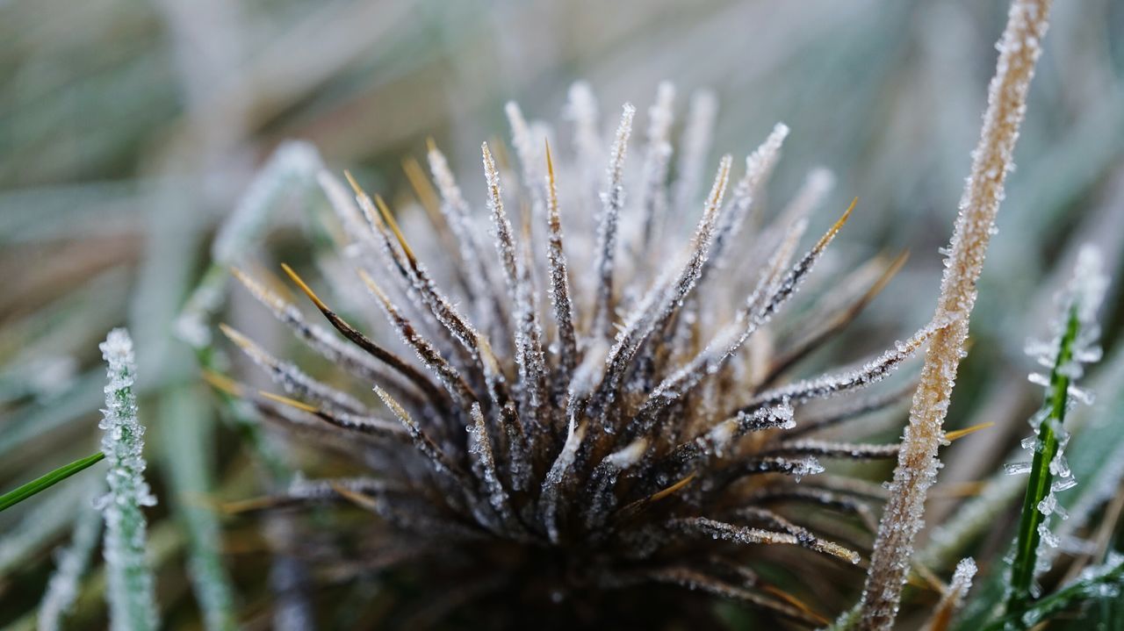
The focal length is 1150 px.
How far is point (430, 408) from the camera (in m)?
0.069
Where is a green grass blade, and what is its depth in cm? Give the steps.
Pixel: (1041, 470)
Endpoints: (1014, 612), (1075, 304)
Span in the image = √((1075 - 1014)² + (612 - 304)²) = 314 px
True span ≈ 1.7 cm
Depth = focal length × true span / span in the image = 1150 × 1.7 / 314 = 6.2 cm
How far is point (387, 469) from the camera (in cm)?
7.3
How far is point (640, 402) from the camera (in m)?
0.065
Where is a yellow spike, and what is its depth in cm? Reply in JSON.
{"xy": [794, 603], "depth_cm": 6.7}
